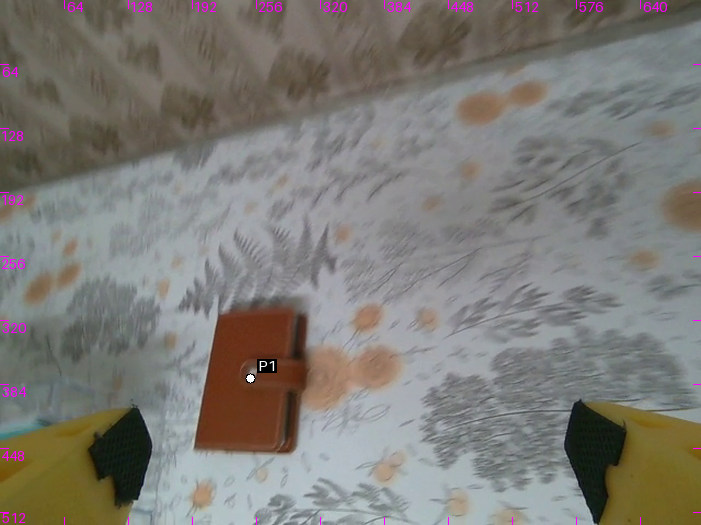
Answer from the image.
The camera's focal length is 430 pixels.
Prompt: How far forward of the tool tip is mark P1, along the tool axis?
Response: 17.5 cm

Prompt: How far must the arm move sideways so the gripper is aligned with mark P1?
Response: left by 7.5 cm

